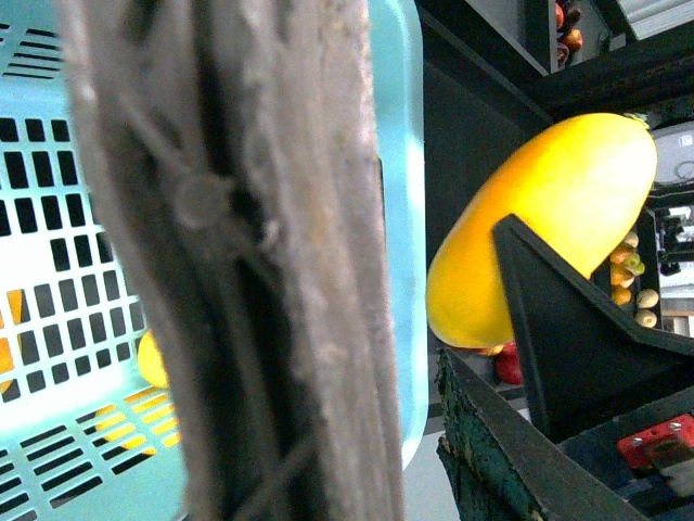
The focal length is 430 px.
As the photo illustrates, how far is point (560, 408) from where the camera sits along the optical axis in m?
0.139

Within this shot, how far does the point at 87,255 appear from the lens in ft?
0.984

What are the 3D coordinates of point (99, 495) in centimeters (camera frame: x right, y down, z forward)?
(-13.5, 12.5, 23.4)

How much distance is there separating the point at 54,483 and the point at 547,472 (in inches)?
11.05

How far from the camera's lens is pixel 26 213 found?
0.897 feet

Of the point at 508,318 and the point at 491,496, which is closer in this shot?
the point at 491,496

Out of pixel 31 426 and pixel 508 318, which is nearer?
pixel 508 318

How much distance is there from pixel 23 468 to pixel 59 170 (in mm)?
183

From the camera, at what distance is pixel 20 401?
27.6 centimetres

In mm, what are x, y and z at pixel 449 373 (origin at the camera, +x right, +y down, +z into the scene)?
(22, 23, 91)

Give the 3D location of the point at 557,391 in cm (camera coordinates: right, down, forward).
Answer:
(6.9, 4.1, 14.0)

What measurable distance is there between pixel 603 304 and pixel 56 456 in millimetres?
304

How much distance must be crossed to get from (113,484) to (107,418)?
0.065 m

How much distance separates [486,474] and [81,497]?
246 millimetres

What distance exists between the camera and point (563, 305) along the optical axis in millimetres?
141

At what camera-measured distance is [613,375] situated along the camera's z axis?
13.6 centimetres

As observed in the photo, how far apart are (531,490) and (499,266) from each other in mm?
96

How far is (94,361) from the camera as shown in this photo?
306mm

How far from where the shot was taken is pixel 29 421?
10.98 inches

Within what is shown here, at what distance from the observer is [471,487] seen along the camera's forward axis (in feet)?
0.265

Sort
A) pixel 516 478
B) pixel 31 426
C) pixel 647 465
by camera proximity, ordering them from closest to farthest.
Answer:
pixel 516 478
pixel 647 465
pixel 31 426

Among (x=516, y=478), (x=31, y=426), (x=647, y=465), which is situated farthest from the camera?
(x=31, y=426)

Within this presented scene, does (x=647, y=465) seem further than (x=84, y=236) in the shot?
No
